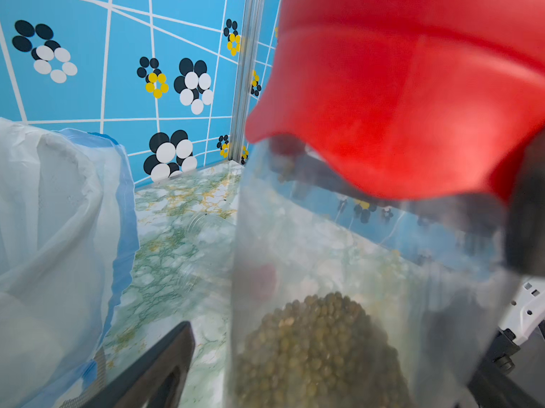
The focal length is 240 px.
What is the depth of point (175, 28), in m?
0.546
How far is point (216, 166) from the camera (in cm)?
79.5
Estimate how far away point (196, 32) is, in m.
0.592
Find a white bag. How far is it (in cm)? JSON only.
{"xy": [39, 213], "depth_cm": 22.0}
